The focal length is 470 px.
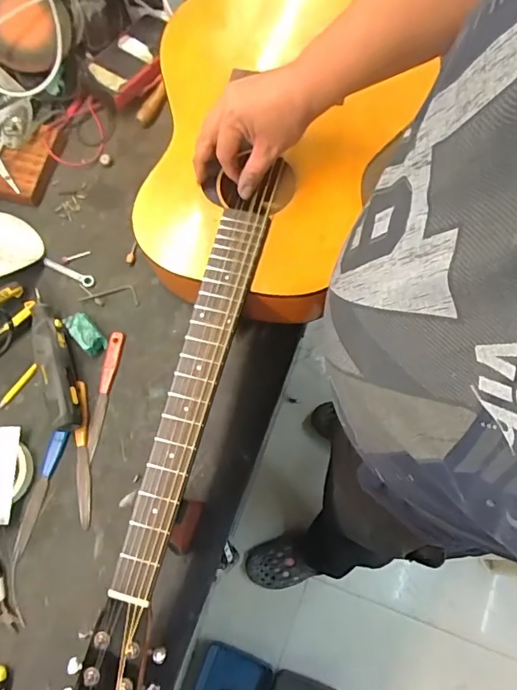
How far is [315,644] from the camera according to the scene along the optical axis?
3.897ft

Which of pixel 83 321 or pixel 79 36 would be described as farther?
pixel 79 36

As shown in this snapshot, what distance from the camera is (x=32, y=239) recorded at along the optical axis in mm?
701

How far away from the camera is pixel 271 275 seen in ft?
1.825

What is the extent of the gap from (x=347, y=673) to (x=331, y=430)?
61.9 cm

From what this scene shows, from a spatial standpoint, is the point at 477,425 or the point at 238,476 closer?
the point at 477,425

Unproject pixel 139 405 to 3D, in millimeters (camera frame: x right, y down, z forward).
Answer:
(-160, 83, 633)

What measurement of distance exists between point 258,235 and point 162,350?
0.679 ft

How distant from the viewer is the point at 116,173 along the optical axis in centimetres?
74.7

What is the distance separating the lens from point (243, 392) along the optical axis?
2.169 feet

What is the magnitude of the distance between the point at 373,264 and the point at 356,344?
0.182 ft

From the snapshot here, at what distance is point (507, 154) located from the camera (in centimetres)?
21.5

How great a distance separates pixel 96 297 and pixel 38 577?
37.1 centimetres

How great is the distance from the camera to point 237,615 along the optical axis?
122.9cm

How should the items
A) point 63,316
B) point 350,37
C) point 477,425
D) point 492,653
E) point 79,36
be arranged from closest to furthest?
point 477,425 → point 350,37 → point 63,316 → point 79,36 → point 492,653

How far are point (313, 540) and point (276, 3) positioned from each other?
1.112 meters

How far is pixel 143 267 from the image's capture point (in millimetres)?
689

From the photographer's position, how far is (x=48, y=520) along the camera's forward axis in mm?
586

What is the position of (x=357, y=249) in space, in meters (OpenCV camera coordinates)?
(0.072, -0.068, 0.348)

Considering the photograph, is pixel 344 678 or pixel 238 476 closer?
pixel 238 476

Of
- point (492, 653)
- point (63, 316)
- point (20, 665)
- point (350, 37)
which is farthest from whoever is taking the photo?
point (492, 653)

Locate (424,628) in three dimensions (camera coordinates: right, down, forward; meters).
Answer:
(0.438, 0.748, 1.176)

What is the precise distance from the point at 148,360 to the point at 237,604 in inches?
36.10
